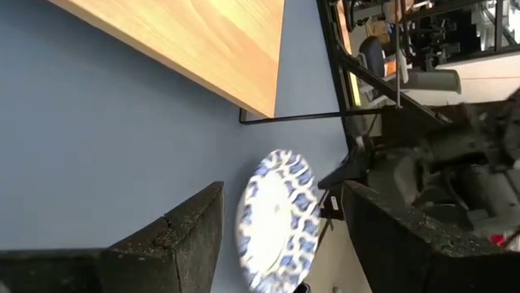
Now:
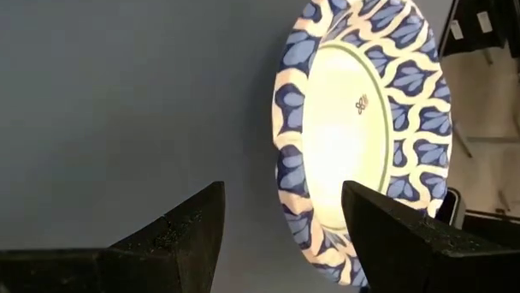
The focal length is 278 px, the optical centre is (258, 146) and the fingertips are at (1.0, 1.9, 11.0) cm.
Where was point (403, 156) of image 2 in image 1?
[292, 244]
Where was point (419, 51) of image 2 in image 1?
[308, 189]
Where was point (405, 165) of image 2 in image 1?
[292, 250]
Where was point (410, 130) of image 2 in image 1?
[299, 230]
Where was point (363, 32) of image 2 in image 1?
[285, 172]
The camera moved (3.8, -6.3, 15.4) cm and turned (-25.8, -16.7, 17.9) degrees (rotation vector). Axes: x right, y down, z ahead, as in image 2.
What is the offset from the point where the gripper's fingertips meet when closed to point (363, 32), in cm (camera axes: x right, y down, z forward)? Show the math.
In image 1: (285, 172)
Lens distortion: too large to triangulate
Depth by eye ≈ 19.3 cm
Right of the camera = (x - centre x) × depth / focal length = (363 - 258) × 19.3 / 278 = 7.3 cm
Down from the camera = (y - centre y) × depth / focal length = (32 - 146) × 19.3 / 278 = -7.9 cm
From the fingertips = (right, down, depth) - fingertips = (7.3, -7.9, 19.3) - (1.0, 1.9, 11.0) = (6.3, -9.8, 8.3) cm
Between the fingers? no
